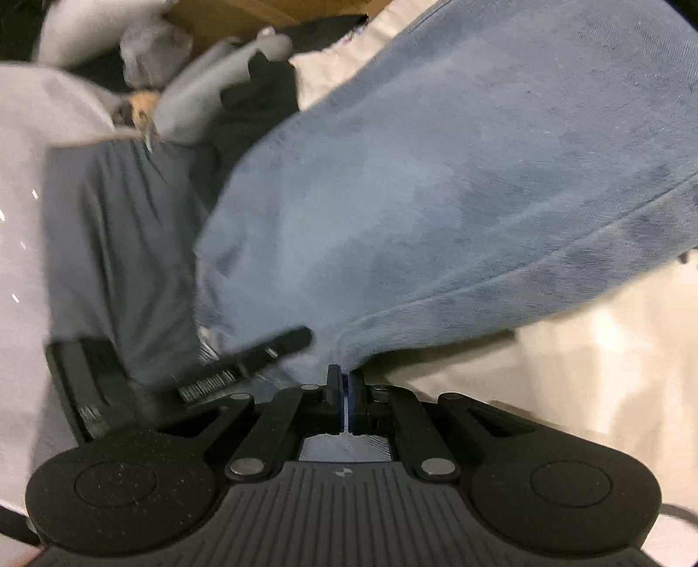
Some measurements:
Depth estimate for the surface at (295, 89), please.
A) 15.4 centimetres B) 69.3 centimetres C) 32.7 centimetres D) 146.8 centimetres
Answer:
C) 32.7 centimetres
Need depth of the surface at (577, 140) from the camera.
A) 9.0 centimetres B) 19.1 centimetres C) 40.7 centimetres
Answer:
A) 9.0 centimetres
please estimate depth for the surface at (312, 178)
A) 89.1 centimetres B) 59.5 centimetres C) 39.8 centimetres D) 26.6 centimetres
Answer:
D) 26.6 centimetres
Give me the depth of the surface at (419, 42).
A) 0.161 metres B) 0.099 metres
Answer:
A) 0.161 metres
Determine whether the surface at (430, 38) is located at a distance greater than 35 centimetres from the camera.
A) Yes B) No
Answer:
B) No
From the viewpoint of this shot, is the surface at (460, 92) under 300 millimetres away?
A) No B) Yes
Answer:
B) Yes
